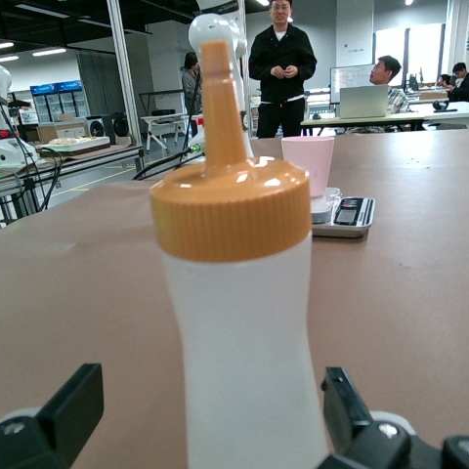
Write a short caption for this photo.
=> A squeeze bottle with an orange nozzle cap stands on a brown table in front of a robot gripper.
Which side of the fingers is the bottle at (241, 333) on, and how far over? Measure in mm. Number only. Positive means right.
=> +10
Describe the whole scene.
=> A translucent white squeeze bottle with an orange cap stands on a brown tabletop between the dark jaws of a gripper, with a pink cup and a small silver device behind it. In the background is a large workspace with robot equipment, tables and several people. One person in dark clothes is standing, while another sits by an open laptop.
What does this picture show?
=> It shows a gripper's view of an orange-capped squeeze bottle on a brown table, with people and equipment in a workspace behind it.
